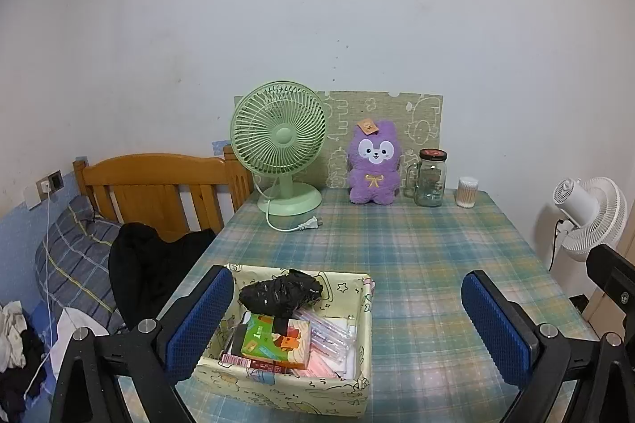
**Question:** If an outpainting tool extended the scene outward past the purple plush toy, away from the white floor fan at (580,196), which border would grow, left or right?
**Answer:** left

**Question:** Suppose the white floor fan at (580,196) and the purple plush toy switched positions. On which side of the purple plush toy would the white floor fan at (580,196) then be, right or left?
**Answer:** left

